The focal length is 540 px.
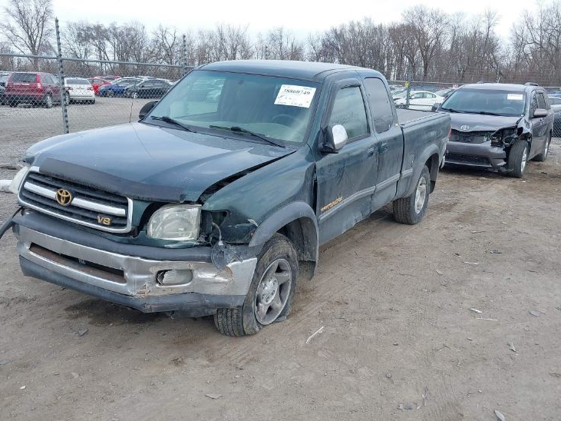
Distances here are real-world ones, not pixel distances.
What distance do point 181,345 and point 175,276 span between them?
0.69 metres

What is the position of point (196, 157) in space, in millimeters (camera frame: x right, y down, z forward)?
(-587, -369, 3776)

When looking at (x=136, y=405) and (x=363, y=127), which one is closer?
(x=136, y=405)

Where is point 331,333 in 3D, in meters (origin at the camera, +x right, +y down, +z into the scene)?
(0.39, 0.95, 4.16)

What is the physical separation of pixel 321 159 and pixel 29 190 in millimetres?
2217

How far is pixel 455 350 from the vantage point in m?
4.00

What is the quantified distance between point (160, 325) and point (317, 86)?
2.42 meters

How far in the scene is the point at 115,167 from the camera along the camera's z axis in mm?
3544

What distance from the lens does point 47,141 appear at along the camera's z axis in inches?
167

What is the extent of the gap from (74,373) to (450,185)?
8.24 meters

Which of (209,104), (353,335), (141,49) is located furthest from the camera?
(141,49)

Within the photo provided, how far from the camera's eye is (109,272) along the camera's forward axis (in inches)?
137

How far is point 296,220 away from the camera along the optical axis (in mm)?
4230

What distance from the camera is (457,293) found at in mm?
5047

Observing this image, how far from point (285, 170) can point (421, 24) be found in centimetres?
6914

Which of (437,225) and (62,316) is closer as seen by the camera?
(62,316)

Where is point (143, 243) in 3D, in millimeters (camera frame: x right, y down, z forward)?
(-860, 210, 3394)

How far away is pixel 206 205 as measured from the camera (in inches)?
133

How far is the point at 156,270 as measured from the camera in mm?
3369

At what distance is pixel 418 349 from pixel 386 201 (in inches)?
92.8

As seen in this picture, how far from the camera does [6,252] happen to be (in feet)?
18.1

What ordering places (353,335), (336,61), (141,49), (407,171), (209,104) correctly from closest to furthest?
1. (353,335)
2. (209,104)
3. (407,171)
4. (141,49)
5. (336,61)

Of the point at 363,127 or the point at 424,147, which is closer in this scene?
the point at 363,127
